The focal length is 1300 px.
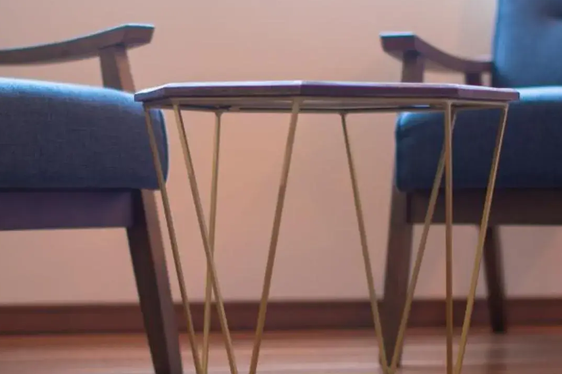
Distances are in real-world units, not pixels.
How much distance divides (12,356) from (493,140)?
0.96m

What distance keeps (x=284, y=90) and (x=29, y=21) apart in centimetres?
144

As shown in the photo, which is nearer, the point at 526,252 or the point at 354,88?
the point at 354,88

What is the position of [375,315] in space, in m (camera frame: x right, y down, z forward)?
(0.14, 0.19, 1.93)

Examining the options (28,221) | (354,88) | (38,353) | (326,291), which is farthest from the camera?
(326,291)

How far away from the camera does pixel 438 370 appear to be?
221 cm

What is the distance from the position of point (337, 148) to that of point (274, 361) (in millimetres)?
807

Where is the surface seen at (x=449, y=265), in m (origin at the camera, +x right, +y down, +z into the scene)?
(0.22, 0.10, 1.72)

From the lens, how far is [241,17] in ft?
9.73

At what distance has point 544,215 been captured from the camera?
2.26 m

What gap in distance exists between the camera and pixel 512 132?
220 cm

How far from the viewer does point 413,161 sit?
227 cm

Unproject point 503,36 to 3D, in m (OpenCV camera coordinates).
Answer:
(0.46, -0.31, 2.77)

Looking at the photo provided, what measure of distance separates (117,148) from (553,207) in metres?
0.77

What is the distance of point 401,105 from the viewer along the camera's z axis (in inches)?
72.2

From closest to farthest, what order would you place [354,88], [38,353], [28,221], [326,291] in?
[354,88] < [28,221] < [38,353] < [326,291]

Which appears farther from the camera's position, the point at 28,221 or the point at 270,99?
the point at 28,221

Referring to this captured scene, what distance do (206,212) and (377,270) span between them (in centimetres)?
43

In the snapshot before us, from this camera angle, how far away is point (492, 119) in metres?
2.19

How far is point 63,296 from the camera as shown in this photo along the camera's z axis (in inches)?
113

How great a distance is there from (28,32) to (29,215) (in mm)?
1011

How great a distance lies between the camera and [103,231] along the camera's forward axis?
113 inches

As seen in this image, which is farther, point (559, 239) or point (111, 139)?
point (559, 239)
